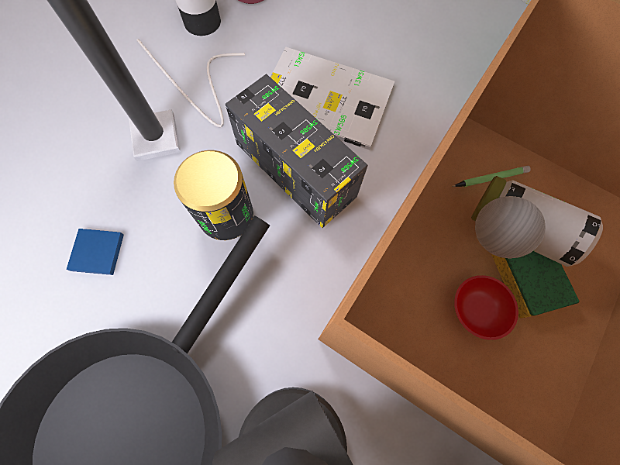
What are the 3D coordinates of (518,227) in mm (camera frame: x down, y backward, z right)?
(-5, -372, 207)

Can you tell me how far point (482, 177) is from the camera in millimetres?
523

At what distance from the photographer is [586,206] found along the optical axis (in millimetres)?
523

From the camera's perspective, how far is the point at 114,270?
0.48m

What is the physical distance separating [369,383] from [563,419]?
0.23 meters

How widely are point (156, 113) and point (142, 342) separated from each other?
1.048 feet

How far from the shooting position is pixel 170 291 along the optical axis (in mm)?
474

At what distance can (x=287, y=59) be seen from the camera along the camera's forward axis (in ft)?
1.92

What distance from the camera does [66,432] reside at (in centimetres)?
41.7

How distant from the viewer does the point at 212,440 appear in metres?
0.40

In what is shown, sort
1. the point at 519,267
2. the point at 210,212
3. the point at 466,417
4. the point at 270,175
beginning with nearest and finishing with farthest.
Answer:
the point at 466,417, the point at 210,212, the point at 519,267, the point at 270,175

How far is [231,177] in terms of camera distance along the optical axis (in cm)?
40.5

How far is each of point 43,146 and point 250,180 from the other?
0.988 ft

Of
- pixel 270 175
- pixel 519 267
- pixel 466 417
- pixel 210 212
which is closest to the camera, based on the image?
pixel 466 417

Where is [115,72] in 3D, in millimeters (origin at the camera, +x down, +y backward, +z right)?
(-173, -406, -210)

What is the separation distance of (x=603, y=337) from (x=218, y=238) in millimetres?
496

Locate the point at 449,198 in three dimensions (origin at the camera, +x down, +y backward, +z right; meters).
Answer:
(-0.047, -0.522, 0.193)

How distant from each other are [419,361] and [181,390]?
0.924 ft

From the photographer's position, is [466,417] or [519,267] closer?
[466,417]

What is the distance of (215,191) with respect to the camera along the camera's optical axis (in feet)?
1.31

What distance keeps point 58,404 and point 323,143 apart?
0.42m

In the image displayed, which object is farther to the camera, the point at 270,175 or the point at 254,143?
the point at 270,175

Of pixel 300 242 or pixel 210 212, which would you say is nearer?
pixel 210 212
